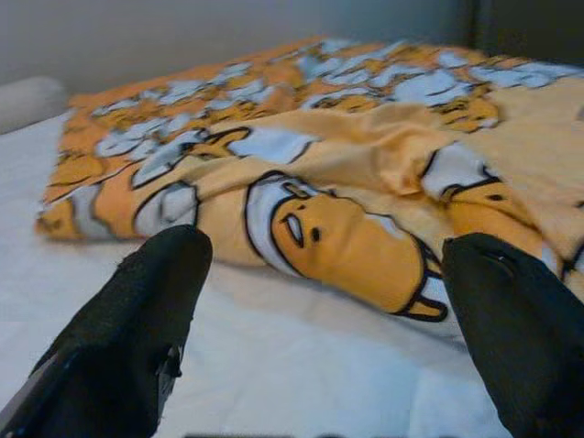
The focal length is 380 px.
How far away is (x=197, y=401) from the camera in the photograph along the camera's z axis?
264 millimetres

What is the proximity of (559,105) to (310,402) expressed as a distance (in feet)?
1.670

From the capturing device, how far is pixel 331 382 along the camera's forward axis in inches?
10.24

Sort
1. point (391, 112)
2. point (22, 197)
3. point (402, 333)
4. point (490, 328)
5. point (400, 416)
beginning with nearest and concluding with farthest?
point (490, 328), point (400, 416), point (402, 333), point (391, 112), point (22, 197)

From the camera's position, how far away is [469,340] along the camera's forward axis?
0.284 feet

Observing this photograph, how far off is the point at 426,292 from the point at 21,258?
46.1cm

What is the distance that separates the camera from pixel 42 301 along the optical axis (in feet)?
1.242

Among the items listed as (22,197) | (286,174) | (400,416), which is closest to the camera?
(400,416)

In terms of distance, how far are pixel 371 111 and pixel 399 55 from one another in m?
0.527

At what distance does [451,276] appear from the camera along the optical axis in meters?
0.097

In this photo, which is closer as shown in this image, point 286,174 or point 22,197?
point 286,174

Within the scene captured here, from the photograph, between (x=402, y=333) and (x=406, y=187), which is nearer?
(x=402, y=333)

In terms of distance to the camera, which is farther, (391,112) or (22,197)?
(22,197)

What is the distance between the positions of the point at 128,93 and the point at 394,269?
3.228 feet

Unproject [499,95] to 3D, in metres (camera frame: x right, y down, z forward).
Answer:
(0.313, -0.186, 0.560)

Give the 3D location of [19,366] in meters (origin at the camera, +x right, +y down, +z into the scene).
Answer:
(-0.230, 0.125, 0.317)

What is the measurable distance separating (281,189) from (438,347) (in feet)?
0.588

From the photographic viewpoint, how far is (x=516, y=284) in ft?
0.235

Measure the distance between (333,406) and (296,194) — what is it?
17.0 cm

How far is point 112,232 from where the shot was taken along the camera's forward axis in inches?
16.60

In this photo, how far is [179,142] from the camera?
45.2 centimetres

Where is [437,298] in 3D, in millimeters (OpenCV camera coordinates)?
(100, 55, 255)

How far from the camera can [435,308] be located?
0.255 m
